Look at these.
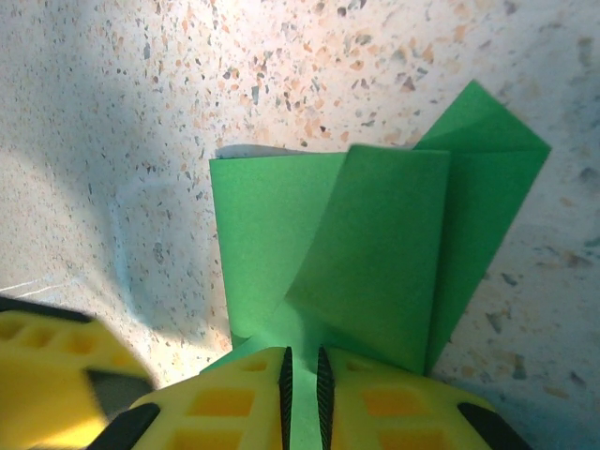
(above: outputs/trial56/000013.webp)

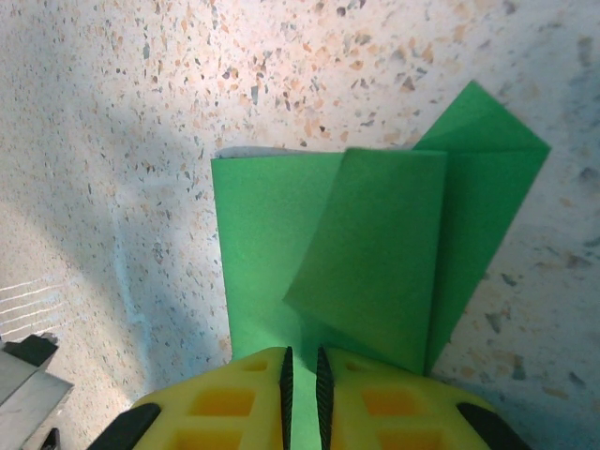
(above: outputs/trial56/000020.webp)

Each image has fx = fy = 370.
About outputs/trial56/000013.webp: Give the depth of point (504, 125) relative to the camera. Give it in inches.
2.2
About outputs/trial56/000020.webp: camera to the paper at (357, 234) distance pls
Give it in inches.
3.1
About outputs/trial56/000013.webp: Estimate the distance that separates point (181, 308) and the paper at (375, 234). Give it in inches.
3.7
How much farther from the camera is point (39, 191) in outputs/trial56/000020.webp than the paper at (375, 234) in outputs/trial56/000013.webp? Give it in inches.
6.4
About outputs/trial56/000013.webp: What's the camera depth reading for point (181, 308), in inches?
5.5
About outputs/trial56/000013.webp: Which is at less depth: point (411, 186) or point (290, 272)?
point (411, 186)
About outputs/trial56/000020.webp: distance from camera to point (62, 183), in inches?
7.9
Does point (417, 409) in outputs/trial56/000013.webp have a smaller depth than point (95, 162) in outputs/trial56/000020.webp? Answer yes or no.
Yes.
